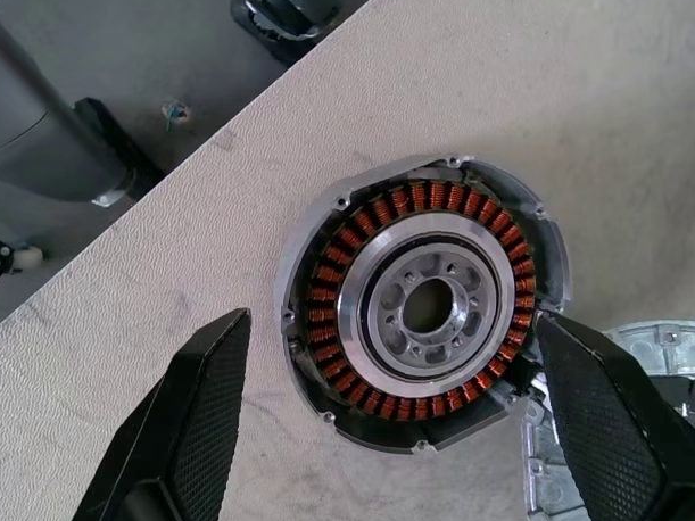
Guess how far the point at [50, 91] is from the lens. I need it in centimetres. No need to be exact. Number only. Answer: 30
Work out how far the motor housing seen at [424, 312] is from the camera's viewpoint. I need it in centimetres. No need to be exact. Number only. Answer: 15
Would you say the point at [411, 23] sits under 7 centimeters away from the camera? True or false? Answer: False
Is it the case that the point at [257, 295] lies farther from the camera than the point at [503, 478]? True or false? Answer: False
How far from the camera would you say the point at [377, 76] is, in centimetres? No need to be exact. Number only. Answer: 14
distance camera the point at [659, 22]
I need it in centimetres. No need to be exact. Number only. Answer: 16
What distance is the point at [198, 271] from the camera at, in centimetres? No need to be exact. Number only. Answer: 13
